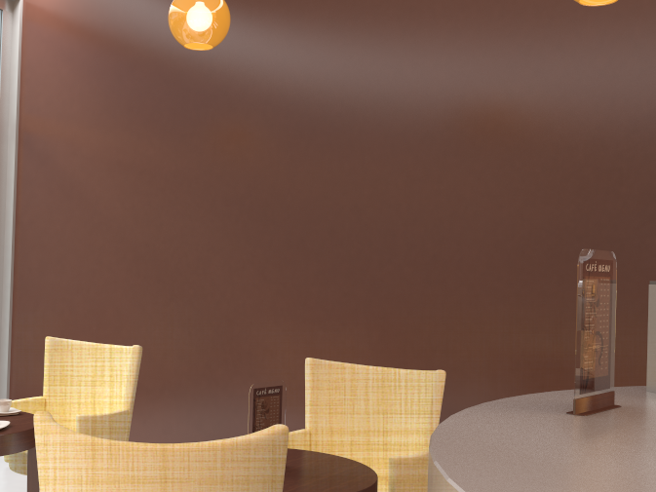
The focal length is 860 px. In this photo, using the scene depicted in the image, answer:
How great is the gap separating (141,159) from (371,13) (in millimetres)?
1955

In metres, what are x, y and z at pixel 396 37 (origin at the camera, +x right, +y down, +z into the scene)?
(0.40, -1.23, 5.16)

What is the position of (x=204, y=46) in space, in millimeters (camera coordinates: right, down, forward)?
(-608, -981, 4224)

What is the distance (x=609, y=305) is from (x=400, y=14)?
3195 mm

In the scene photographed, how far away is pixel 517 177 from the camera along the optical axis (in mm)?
4655

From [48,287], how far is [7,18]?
7.00ft

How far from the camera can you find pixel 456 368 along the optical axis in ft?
15.9

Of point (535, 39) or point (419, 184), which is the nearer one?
point (535, 39)

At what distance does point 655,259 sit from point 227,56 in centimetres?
306

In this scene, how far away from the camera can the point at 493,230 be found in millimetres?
4729

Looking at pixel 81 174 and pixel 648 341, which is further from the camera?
pixel 81 174

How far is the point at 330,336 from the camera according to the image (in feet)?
17.4

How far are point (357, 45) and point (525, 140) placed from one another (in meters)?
1.28

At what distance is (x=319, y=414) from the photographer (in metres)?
4.21

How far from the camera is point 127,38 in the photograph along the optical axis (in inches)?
244

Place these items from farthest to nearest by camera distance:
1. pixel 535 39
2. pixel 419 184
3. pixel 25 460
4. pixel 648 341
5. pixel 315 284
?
pixel 315 284 > pixel 419 184 > pixel 535 39 > pixel 25 460 > pixel 648 341

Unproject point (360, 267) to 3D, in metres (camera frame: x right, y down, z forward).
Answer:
(0.19, 0.13, 5.22)

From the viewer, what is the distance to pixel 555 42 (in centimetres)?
455

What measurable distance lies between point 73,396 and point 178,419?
43.2 inches

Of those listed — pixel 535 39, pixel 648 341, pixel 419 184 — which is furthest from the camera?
pixel 419 184

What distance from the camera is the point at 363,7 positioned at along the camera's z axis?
529cm

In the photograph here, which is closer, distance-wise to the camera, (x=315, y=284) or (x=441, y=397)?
(x=441, y=397)

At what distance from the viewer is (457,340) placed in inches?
190
